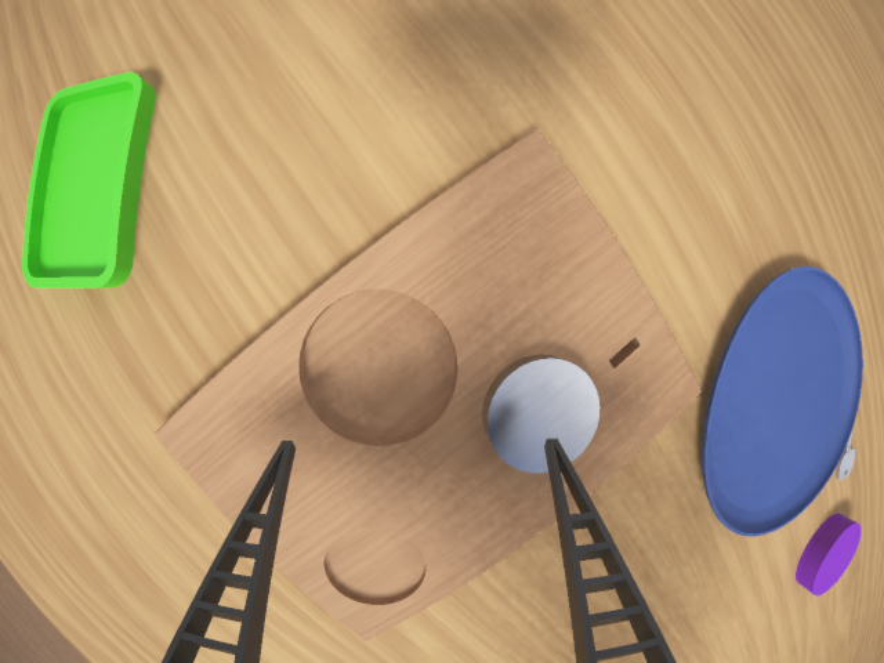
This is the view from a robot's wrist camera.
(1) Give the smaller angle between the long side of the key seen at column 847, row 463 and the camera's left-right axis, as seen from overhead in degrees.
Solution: approximately 79°
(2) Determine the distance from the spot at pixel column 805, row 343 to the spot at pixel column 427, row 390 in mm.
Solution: approximately 198 millimeters
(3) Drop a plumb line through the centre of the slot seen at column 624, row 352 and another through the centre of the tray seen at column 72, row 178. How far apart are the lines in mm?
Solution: approximately 224 millimeters
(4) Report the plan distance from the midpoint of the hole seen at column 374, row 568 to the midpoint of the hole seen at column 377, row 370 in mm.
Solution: approximately 78 millimeters
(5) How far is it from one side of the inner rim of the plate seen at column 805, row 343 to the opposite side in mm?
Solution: approximately 140 millimeters
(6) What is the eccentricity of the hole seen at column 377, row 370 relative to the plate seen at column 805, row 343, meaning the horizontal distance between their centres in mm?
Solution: approximately 207 millimeters
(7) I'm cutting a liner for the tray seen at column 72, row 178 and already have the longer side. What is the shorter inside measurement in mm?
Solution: approximately 50 millimeters
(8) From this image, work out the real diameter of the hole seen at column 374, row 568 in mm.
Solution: approximately 39 millimeters
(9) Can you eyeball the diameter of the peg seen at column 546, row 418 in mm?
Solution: approximately 40 millimeters
